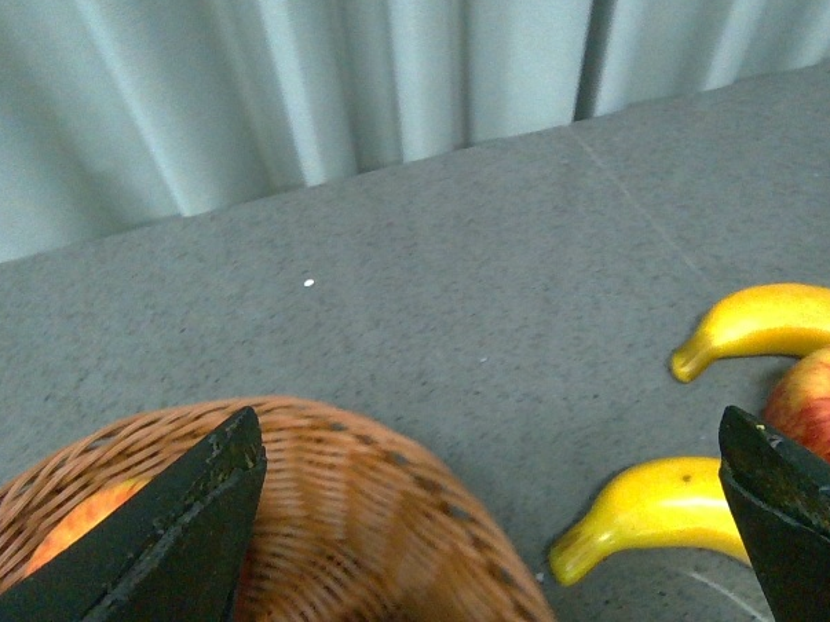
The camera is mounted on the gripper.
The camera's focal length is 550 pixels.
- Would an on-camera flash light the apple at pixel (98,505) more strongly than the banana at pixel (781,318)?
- yes
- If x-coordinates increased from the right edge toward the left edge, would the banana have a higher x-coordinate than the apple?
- no
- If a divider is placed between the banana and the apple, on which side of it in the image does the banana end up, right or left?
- right
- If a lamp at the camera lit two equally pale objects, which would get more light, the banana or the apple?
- the apple
